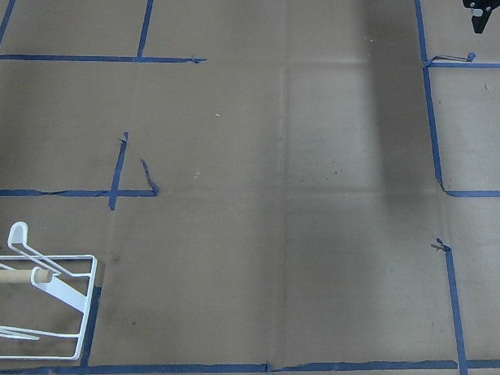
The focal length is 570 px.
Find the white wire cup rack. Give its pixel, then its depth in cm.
(18, 321), 74.8 cm
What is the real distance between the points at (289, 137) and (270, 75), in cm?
12.1
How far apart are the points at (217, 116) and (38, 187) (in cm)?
28.1
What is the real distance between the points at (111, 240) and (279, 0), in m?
0.50
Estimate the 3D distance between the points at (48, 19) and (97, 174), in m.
0.32
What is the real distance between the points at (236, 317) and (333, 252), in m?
0.16
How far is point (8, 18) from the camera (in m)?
0.99
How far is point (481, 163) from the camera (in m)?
0.90
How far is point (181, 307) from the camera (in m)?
0.77
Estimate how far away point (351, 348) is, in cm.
74.8
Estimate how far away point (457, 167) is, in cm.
89.1
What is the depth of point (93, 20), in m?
0.99
